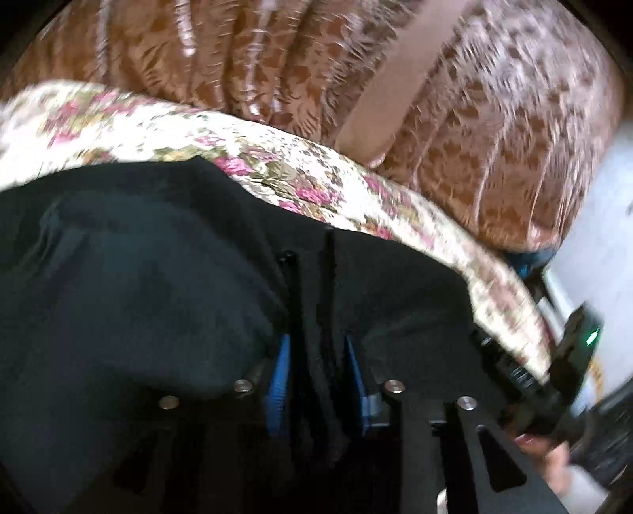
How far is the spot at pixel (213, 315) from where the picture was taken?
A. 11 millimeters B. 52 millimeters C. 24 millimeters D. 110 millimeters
D
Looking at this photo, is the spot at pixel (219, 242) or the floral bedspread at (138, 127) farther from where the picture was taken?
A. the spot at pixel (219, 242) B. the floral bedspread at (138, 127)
B
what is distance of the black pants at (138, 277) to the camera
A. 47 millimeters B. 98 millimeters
B
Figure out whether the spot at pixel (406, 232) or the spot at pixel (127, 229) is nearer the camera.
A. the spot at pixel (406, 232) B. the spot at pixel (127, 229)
B
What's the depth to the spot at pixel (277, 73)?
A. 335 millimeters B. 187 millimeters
A
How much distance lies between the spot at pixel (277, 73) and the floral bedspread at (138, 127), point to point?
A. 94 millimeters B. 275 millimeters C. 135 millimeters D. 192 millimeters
B
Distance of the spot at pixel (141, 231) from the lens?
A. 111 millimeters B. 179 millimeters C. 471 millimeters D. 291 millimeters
A
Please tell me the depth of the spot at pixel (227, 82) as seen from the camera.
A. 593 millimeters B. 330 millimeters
B
